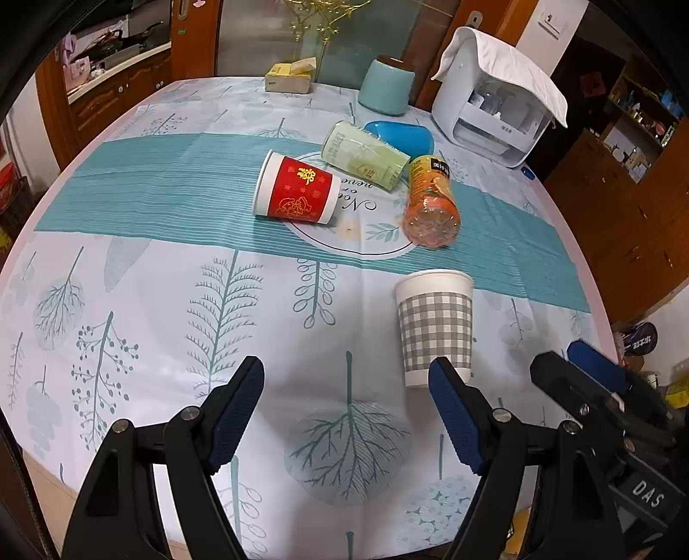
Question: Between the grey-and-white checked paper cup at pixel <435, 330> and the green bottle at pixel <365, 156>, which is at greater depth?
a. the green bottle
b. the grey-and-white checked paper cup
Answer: a

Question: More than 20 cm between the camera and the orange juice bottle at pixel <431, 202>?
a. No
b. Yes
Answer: b

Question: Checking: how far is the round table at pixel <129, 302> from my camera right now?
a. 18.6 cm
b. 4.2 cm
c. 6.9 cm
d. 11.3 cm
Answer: a

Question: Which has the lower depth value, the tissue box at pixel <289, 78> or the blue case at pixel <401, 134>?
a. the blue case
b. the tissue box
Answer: a

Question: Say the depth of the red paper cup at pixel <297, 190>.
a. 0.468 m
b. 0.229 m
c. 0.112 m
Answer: b

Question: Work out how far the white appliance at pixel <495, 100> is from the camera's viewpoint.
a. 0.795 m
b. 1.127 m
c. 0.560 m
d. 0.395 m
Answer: d

